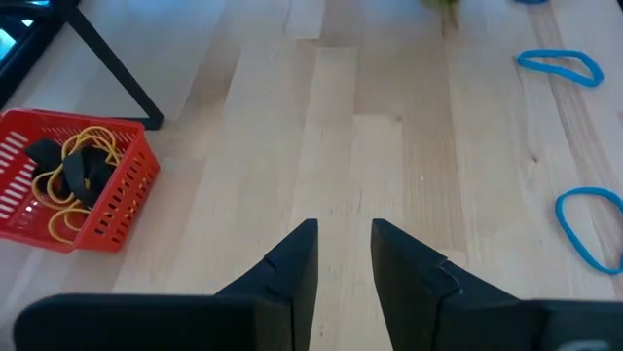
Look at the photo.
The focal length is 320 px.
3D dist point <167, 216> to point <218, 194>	5 cm
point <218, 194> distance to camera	29 cm
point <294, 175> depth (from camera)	29 cm
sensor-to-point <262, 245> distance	26 cm
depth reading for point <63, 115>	28 cm
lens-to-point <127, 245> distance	28 cm
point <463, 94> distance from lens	31 cm
